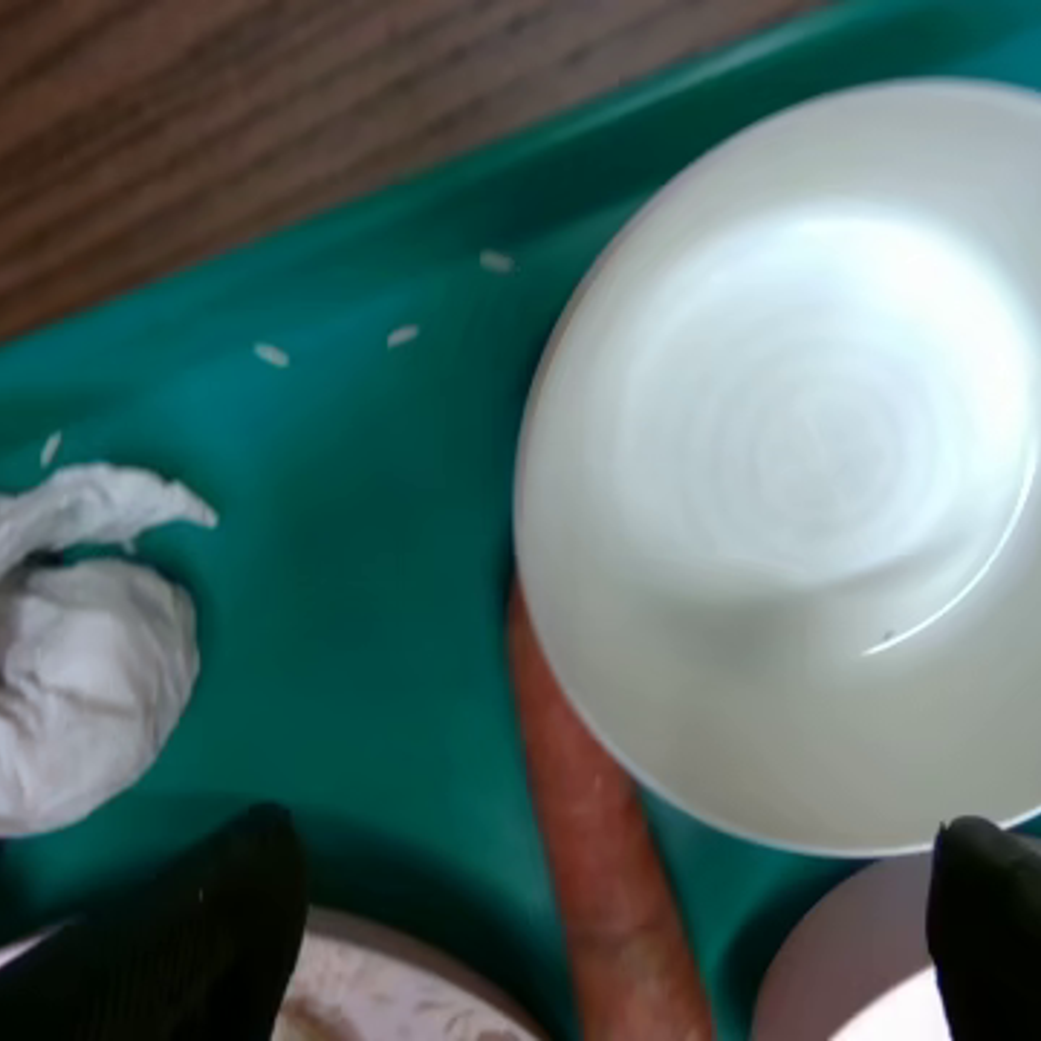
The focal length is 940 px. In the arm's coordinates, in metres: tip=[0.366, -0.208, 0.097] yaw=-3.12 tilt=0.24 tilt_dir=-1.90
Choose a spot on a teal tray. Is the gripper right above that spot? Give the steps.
Teal tray: pixel (345, 449)
Where the gripper would land: (588, 662)
Offset right in the picture ≈ -0.045 m
Offset up in the picture ≈ 0.027 m
Picture right, in the arm's axes = (cos(yaw), sin(yaw)) = (cos(-3.12), sin(-3.12)) = (-1.000, -0.022)
Picture up, in the arm's axes = (-sin(yaw), cos(yaw)) = (0.022, -1.000)
Move = offset right × picture right + offset up × picture up = -0.045 × (-1.000, -0.022) + 0.027 × (0.022, -1.000) = (0.046, -0.026) m
New position = tip + move = (0.366, -0.208) + (0.046, -0.026) = (0.412, -0.234) m
Distance to move = √(0.046² + (-0.026)²) = 0.053 m
Lined up (within 0.02 m)? 0.053 ≥ 0.02, so no
